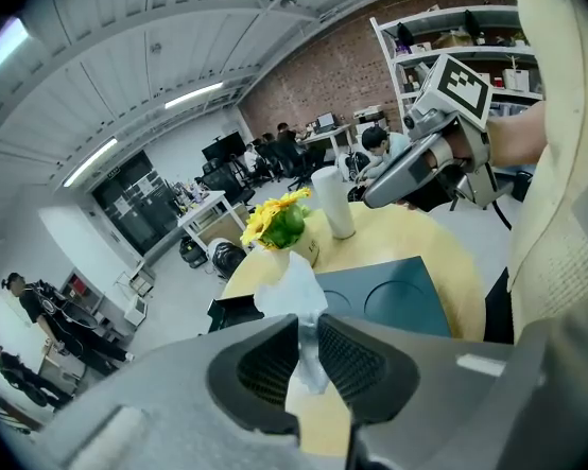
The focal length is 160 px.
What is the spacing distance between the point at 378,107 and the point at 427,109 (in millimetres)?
2590

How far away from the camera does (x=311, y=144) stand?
10.444 feet

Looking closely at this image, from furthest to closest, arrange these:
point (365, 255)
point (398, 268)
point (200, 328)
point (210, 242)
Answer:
point (210, 242), point (200, 328), point (365, 255), point (398, 268)

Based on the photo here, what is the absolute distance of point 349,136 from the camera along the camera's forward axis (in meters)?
2.527

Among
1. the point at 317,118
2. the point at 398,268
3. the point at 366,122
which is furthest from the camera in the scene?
the point at 317,118

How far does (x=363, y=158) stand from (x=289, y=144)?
1384mm

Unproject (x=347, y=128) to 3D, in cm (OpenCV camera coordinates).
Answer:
(92.8, -189.9, 245.8)

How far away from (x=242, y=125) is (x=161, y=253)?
429.2cm

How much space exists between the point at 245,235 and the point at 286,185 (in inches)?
127.53

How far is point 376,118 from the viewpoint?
74.91 inches

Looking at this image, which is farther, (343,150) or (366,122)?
(343,150)

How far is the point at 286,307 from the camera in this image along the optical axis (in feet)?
0.364

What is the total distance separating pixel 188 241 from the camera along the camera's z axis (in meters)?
2.132

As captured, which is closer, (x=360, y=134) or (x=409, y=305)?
(x=409, y=305)

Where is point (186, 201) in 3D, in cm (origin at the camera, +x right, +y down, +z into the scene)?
(-132.9, -41.9, 177.0)

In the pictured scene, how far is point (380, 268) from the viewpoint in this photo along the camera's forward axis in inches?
8.44

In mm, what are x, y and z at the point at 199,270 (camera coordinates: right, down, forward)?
(-1408, 512, 2171)

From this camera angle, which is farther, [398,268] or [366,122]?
[366,122]

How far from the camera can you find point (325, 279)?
0.246 meters

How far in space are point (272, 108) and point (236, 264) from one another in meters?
3.843

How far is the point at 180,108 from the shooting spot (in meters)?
2.703

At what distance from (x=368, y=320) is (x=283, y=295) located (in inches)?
5.08

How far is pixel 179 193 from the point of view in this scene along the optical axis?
222.9cm
